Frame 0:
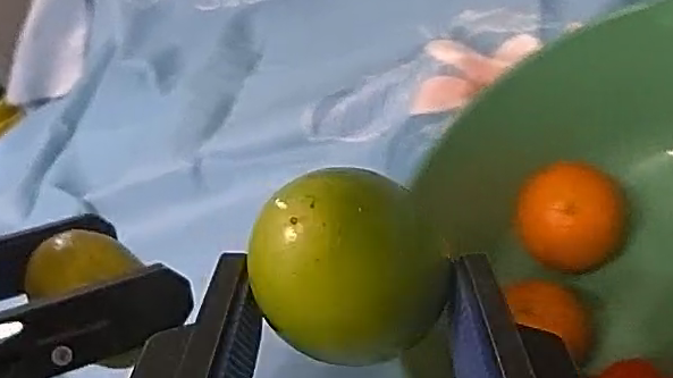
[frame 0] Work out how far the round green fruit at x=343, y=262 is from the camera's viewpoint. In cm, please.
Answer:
Roughly 10.3 cm
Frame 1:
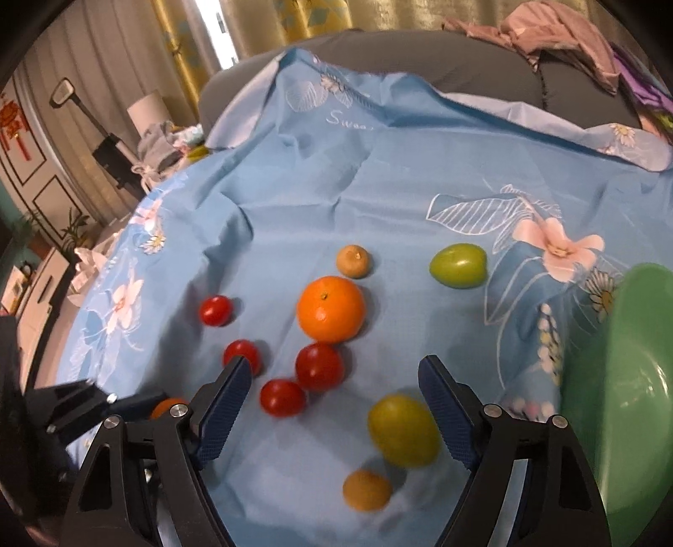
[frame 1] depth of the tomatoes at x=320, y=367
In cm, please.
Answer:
Roughly 15.0 cm
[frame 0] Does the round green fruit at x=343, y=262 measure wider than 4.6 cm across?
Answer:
No
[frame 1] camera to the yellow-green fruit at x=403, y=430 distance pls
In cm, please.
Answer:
Roughly 11.2 cm
